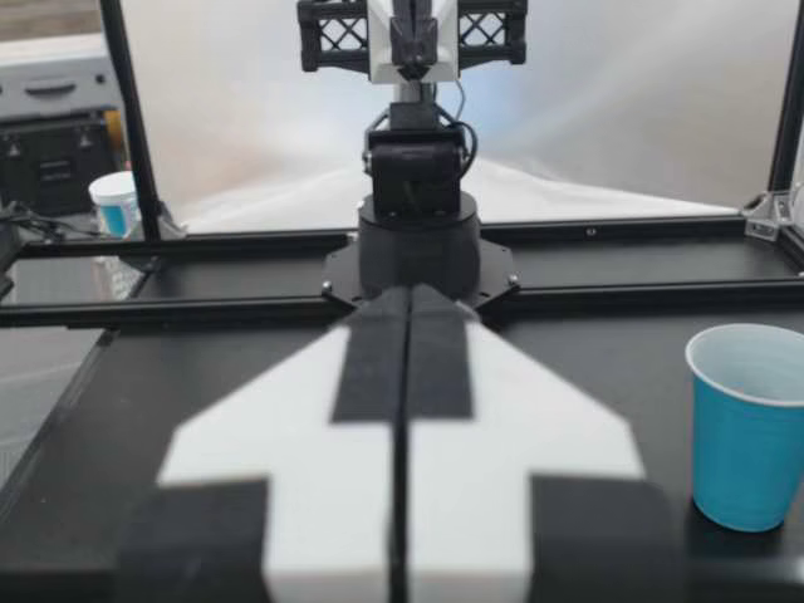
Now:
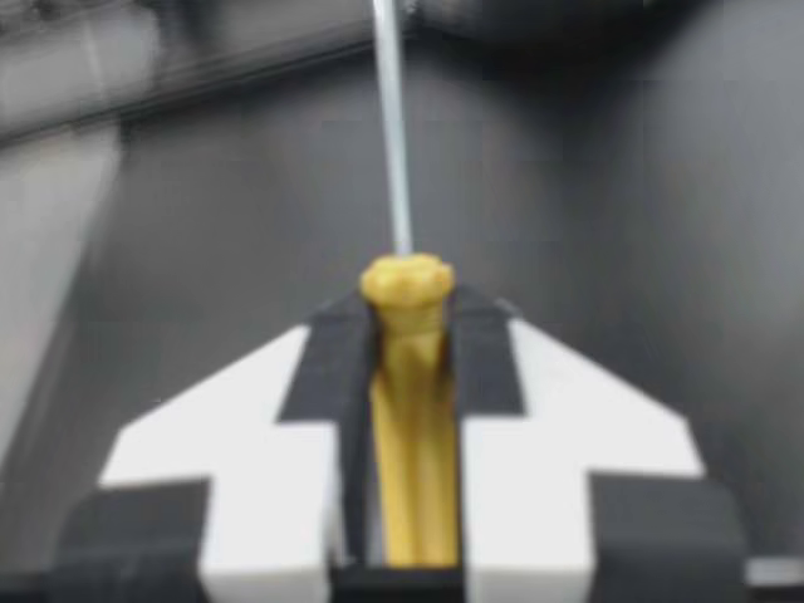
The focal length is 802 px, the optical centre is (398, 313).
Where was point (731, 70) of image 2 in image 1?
[510, 344]
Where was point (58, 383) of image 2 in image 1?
[47, 452]
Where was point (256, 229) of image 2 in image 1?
[202, 382]
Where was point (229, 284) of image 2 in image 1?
[179, 411]
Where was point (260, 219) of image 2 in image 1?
[206, 377]
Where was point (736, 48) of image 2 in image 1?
[516, 333]
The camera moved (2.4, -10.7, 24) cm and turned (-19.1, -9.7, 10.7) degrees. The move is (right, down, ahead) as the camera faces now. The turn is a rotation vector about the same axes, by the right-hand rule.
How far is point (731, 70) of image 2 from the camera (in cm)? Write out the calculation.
Same point in image 1: (510, 344)
Lens distortion: small
With the camera's turn undone = (510, 344) rotated by (19.1, 9.7, -10.7) degrees = (641, 28)
Disparity in x = 641 - 731 = -90 px
Pixels from centre = 641 - 398 = 243 px
Depth = (focal length * move right - pixels from centre * move ahead) / disparity = (802 * 2.4 - 243 * 24) / (-90) = (1924.8 - 5832) / (-90) = -3907.2 / (-90) = 43.4 cm
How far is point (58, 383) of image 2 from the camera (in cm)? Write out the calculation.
Same point in image 1: (47, 452)
Lens distortion: small
With the camera's turn undone = (47, 452) rotated by (19.1, 9.7, -10.7) degrees = (208, 230)
Disparity in y = 230 - 383 = -153 px
Pixels from centre = 230 - 313 = -83 px
Depth = (focal length * move down - pixels from centre * move ahead) / disparity = (802 * (-10.7) - (-83) * 24) / (-153) = (-8581.4 - (-1992)) / (-153) = -6589.4 / (-153) = 43.1 cm
